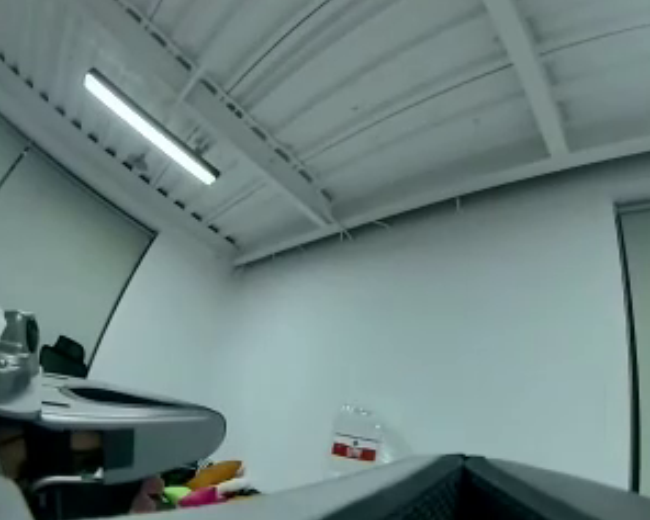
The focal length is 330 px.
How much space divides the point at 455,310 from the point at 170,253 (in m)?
3.25

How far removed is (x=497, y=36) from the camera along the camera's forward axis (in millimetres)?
1246

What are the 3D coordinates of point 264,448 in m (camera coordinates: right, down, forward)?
(-0.463, 1.199, 2.096)

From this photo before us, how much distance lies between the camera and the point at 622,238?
112.8 cm

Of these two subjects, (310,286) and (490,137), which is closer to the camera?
(490,137)

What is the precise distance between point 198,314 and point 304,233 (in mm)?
1621

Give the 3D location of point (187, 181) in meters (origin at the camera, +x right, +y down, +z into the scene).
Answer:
(-1.306, -0.735, 3.311)

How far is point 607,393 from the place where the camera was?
806 mm

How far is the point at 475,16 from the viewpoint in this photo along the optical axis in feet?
4.05

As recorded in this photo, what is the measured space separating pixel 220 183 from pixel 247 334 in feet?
4.39

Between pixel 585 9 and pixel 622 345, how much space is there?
4.680 ft

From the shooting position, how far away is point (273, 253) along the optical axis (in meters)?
3.62

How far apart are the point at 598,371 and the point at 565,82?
1356 millimetres

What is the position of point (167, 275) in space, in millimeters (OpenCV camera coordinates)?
(-1678, 136, 3729)

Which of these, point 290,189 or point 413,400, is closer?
point 413,400

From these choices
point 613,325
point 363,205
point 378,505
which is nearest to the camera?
point 378,505

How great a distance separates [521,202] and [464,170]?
1.398ft

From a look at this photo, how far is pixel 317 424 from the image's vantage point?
6.026 ft

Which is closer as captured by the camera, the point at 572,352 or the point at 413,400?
the point at 572,352

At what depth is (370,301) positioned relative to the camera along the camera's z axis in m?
2.06

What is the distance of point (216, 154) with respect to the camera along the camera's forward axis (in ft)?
9.19

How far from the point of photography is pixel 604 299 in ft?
3.22

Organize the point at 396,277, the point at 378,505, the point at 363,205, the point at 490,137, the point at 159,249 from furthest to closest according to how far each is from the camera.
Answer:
the point at 159,249
the point at 363,205
the point at 396,277
the point at 490,137
the point at 378,505
